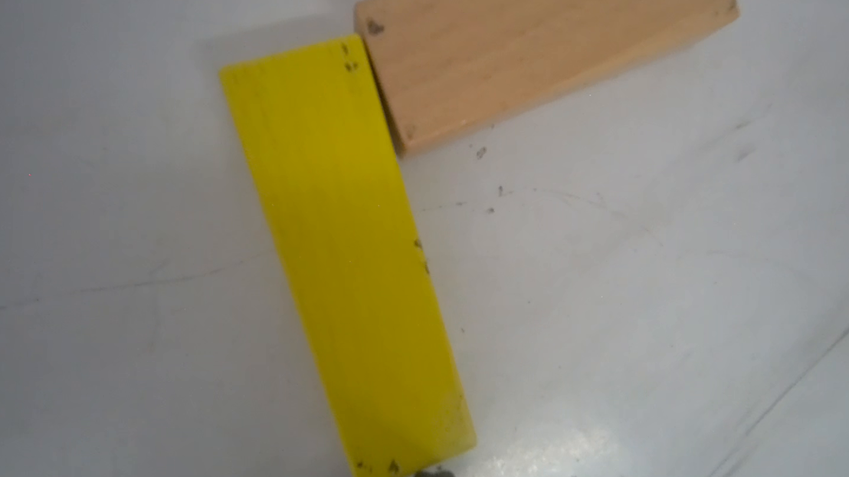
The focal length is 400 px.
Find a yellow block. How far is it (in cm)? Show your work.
Position in the image: (304, 101)
Edge pixels: (288, 52), (425, 467)
Size in pixels = sqrt((425 - 288)**2 + (467 - 52)**2) = 437 px
Real size ~ 8.7 cm
Distance = focal length * real size / size in pixels = 400 * 8.7 / 437 = 8.0 cm
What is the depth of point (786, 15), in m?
0.111
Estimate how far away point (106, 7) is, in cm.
8.4
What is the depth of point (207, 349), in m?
0.094
